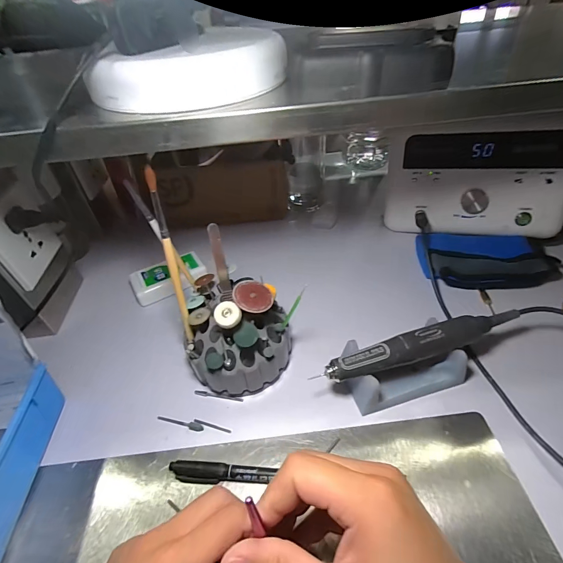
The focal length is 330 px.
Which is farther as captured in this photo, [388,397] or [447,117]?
[447,117]

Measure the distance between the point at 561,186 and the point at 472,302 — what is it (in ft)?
0.58

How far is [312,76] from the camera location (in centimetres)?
22.5

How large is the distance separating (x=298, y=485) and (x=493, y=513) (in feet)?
0.58

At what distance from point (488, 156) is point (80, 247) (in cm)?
56.3

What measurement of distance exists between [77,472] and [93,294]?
24.3cm

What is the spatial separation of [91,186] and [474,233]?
0.55m

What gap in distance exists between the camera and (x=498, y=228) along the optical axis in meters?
0.43

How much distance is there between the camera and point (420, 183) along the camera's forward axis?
0.44 m

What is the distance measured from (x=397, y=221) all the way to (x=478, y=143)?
0.435ft

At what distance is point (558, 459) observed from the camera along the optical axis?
0.851 ft

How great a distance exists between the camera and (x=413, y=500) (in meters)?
0.17

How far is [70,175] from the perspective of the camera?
0.46 meters

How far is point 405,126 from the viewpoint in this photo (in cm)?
41.6

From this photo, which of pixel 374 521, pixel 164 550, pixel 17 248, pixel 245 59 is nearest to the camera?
pixel 374 521

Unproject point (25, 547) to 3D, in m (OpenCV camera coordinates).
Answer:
(-0.189, 0.197, 0.242)

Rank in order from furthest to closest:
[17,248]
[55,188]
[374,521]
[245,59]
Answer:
[55,188] → [17,248] → [245,59] → [374,521]

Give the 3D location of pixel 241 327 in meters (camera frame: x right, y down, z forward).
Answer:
(-0.034, 0.040, 0.282)

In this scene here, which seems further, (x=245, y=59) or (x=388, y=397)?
(x=388, y=397)

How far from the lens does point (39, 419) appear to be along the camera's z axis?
11.03 inches

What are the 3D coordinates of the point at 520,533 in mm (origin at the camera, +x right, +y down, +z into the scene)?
(169, 179, 232)

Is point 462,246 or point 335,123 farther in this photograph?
point 462,246

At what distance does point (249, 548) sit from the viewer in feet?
0.55
